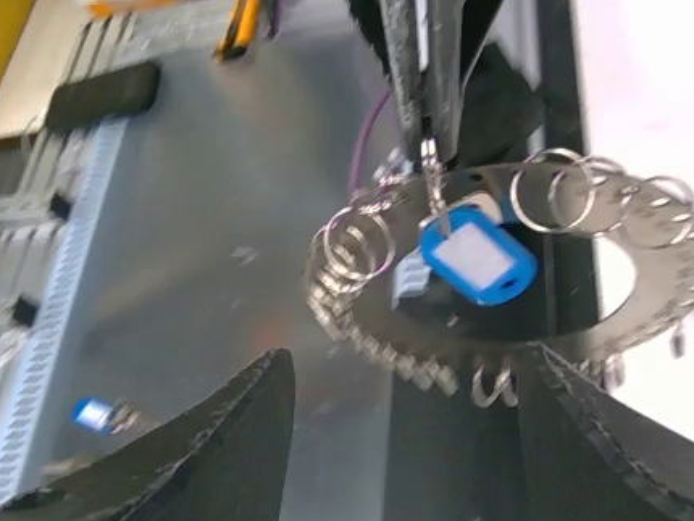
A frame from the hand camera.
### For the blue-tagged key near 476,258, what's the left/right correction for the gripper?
right 0.020 meters

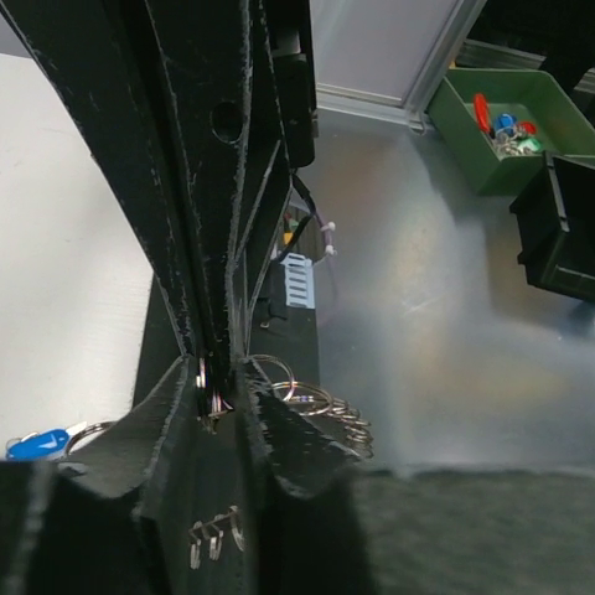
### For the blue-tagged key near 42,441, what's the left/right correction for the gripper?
left 0.138 meters

